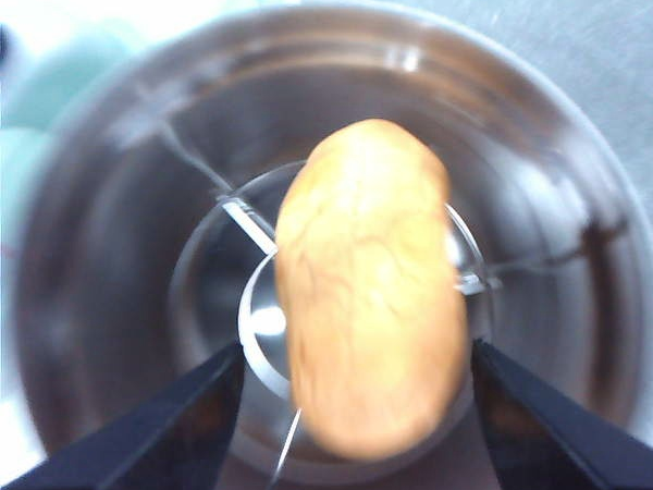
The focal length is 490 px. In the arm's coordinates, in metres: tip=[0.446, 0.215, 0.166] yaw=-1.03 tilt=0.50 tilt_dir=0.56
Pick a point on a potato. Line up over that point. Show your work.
Potato: at (371, 302)
Where the gripper would land: (361, 358)
Error right in the picture ≈ 0.002 m
Error up in the picture ≈ 0.014 m
Picture right, in the arm's axes = (cos(yaw), sin(yaw)) = (cos(-1.03), sin(-1.03)) = (0.515, -0.857)
Picture up, in the arm's axes = (-sin(yaw), cos(yaw)) = (0.857, 0.515)
Move = error right × picture right + error up × picture up = 0.002 × (0.515, -0.857) + 0.014 × (0.857, 0.515) = (0.013, 0.005) m
Target = tip + move = (0.446, 0.215) + (0.013, 0.005) = (0.459, 0.220) m
Length of the move = √(0.013² + 0.005²) = 0.014 m
Lined up before the move (within 0.02 m)? 0.014 < 0.02, so yes
